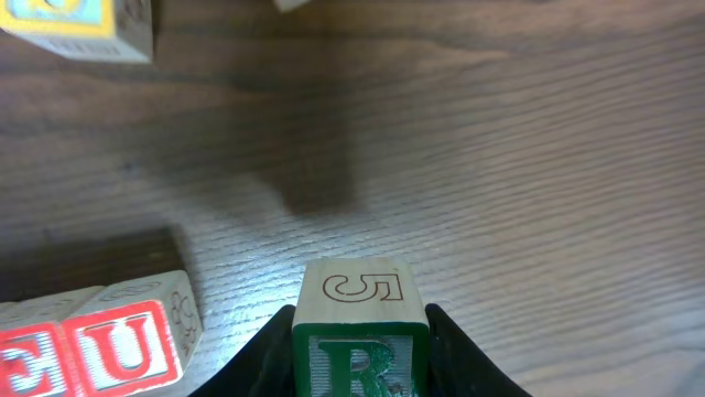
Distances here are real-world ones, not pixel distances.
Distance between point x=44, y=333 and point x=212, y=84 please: Looks like 98 mm.
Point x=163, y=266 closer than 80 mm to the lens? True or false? false
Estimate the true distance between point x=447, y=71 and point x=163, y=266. Around 142 mm, point to point.
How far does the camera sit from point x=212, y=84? Roughly 136 mm from the viewpoint.
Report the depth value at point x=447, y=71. Roughly 152 mm from the viewpoint.
